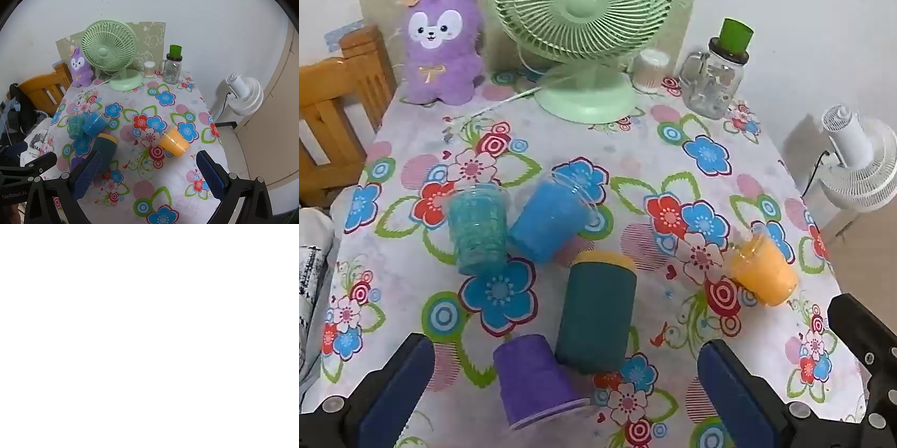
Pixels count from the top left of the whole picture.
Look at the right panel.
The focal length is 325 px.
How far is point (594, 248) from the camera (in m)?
0.373
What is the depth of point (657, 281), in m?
0.357
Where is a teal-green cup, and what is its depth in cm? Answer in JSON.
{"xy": [477, 227], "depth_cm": 31.1}
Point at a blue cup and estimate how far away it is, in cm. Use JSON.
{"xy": [552, 220], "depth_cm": 32.2}
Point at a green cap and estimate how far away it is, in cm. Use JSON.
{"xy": [735, 37], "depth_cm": 38.2}
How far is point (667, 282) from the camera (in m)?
0.357
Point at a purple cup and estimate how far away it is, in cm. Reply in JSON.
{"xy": [533, 380], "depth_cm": 24.4}
